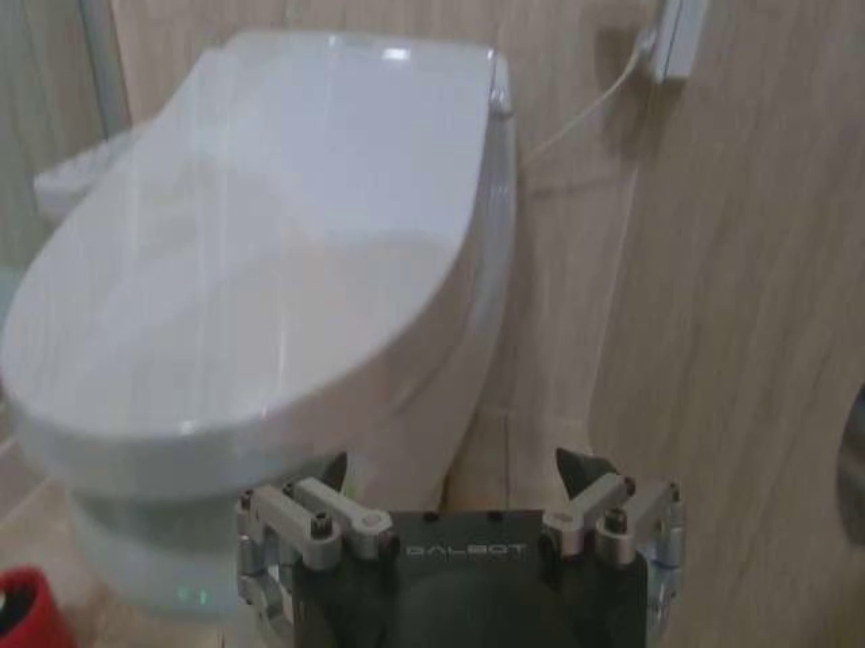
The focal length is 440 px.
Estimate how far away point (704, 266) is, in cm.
57.4
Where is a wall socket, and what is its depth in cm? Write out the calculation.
Position in the image: (680, 61)
Endpoints: (655, 37), (698, 44)
Size in the image = sqrt((698 - 655)^2 + (44 - 37)^2) = 44 px
Physical size: about 6.1 cm
Depth = focal length * physical size / size in the image = 440 * 6.1 / 44 = 61.0 cm
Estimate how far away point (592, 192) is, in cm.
79.5
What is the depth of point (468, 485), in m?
0.847
